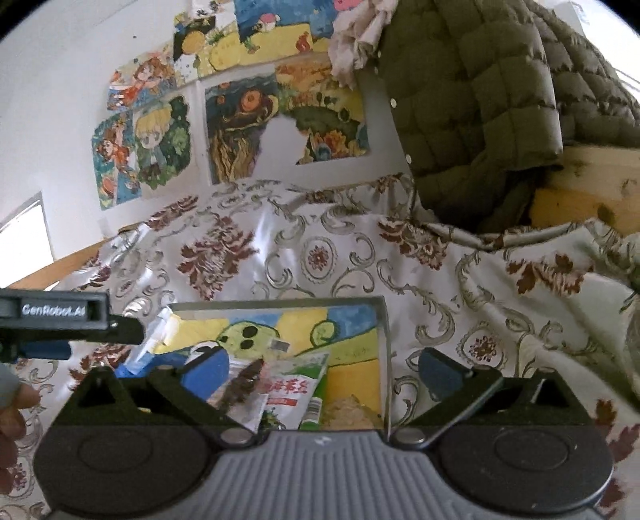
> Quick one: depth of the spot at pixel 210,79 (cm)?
80.0 cm.
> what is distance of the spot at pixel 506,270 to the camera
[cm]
32.9 cm.
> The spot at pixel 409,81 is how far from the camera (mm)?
512 mm.
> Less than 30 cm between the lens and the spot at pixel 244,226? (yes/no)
No.
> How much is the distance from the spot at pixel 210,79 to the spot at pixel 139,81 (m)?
0.318 m.
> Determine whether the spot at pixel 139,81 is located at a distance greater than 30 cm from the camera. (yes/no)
Yes.
